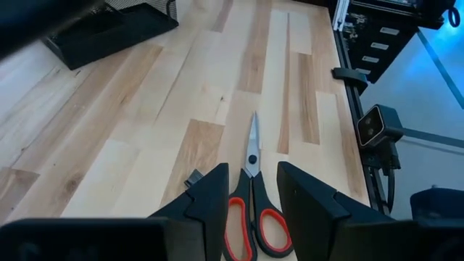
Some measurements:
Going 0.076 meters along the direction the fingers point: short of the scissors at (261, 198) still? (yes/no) Yes.
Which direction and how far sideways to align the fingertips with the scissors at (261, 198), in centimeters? About 1.9 centimeters to the right, I think.
